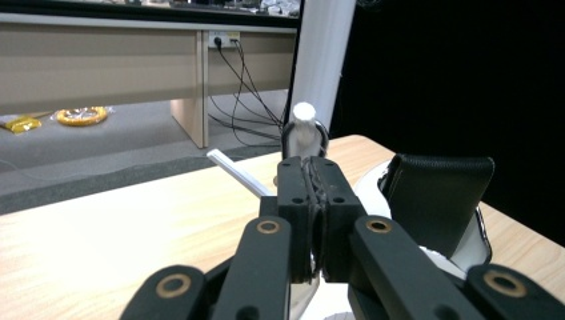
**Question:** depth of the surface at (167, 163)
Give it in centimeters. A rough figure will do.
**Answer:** 164 centimeters.

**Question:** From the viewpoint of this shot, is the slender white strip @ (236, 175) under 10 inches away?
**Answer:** yes

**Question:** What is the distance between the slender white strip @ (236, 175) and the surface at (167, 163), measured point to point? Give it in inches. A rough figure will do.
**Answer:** They're about 63 inches apart.

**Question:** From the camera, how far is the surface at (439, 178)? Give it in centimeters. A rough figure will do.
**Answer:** About 24 centimeters.

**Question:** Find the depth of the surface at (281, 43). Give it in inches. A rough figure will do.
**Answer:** Close to 69 inches.

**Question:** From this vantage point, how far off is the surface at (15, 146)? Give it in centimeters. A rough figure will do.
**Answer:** Approximately 164 centimeters.

